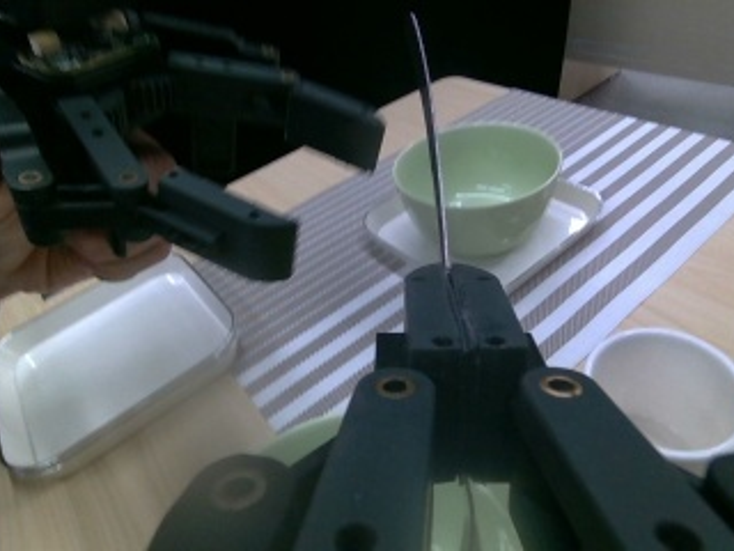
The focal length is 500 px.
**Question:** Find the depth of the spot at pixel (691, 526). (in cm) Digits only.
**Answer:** 4.5

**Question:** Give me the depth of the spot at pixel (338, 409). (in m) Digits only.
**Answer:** 0.301

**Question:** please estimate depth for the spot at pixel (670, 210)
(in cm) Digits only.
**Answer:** 37.1

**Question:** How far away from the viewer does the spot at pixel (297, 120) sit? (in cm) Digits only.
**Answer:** 20.9

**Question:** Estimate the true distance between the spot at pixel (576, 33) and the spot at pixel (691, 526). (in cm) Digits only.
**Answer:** 191.5

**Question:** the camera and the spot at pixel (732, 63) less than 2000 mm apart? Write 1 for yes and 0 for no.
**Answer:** 1

